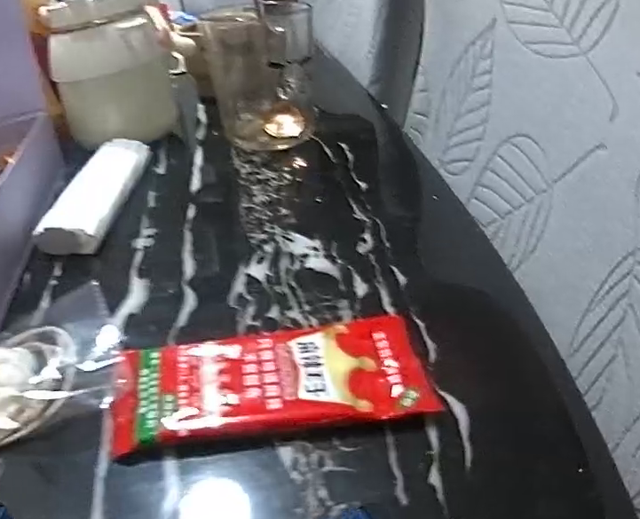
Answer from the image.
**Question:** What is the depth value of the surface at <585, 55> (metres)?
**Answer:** ~0.314 metres

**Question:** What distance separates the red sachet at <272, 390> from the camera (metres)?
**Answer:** ~0.215 metres

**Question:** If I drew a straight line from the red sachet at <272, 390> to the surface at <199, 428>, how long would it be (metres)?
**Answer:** ~0.034 metres

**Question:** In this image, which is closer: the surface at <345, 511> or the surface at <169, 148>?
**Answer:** the surface at <345, 511>

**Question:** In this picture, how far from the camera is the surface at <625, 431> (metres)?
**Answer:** ~0.238 metres

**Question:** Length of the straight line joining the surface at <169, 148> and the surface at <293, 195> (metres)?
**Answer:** ~0.139 metres

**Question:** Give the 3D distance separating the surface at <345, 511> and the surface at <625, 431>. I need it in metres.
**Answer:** ~0.159 metres

